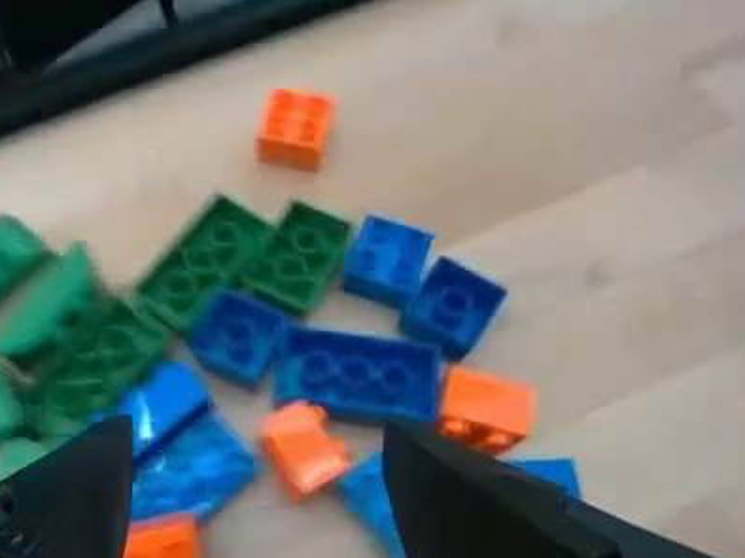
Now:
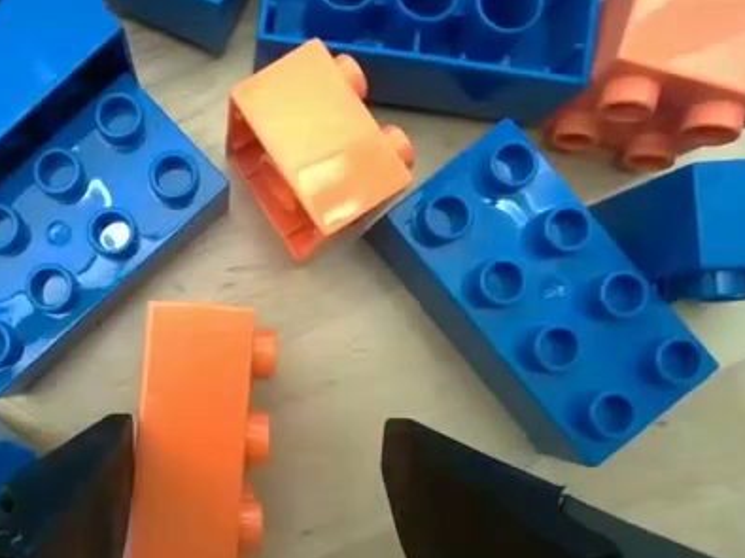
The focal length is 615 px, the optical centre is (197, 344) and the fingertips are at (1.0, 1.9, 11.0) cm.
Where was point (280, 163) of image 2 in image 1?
[285, 457]
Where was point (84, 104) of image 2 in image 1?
[189, 425]
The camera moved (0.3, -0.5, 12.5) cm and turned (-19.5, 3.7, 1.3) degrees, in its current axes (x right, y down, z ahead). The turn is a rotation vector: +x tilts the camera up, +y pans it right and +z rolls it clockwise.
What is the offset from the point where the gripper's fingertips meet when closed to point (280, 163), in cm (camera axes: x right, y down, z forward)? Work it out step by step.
Same point in image 1: (285, 457)
Lens distortion: small
Corrected for the turn = (285, 457) rotated by (19.5, -3.7, -1.3) degrees = (244, 244)
Parallax in y = 244 − 163 = 81 px
Pixels from centre = 244 − 344 = -100 px
Depth = (focal length × move down − pixels from centre × move ahead) ÷ parallax = (615 × (-0.5) − (-100) × 12.5) ÷ 81 = (-307.5 − (-1250)) ÷ 81 = 942.5 ÷ 81 = 11.6 cm
Right of the camera = (x − centre x) × depth ÷ focal length = (280 − 197) × 11.6 ÷ 615 = 1.6 cm
Down from the camera = (y − centre y) × depth ÷ focal length = (163 − 344) × 11.6 ÷ 615 = -3.4 cm
From the fingertips = (right, down, depth) − fingertips = (1.6, -3.4, 11.6) − (1.0, 1.9, 11.0) = (0.6, -5.3, 0.6) cm
If I closed now, would that point be between the fingertips? no
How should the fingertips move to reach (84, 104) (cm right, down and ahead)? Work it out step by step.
Same point in image 1: (189, 425)
Lens distortion: small
Corrected for the turn = (189, 425) rotated by (19.5, -3.7, -1.3) degrees = (148, 214)
Parallax in y = 214 − 104 = 110 px
Pixels from centre = 214 − 344 = -130 px
Depth = (focal length × move down − pixels from centre × move ahead) ÷ parallax = (615 × (-0.5) − (-130) × 12.5) ÷ 110 = (-307.5 − (-1625)) ÷ 110 = 1317.5 ÷ 110 = 12.0 cm
Right of the camera = (x − centre x) × depth ÷ focal length = (84 − 197) × 12.0 ÷ 615 = -2.2 cm
Down from the camera = (y − centre y) × depth ÷ focal length = (104 − 344) × 12.0 ÷ 615 = -4.7 cm
From the fingertips = (right, down, depth) − fingertips = (-2.2, -4.7, 12.0) − (1.0, 1.9, 11.0) = (-3.2, -6.6, 1.0) cm
If I closed now, would that point be between the fingertips? no
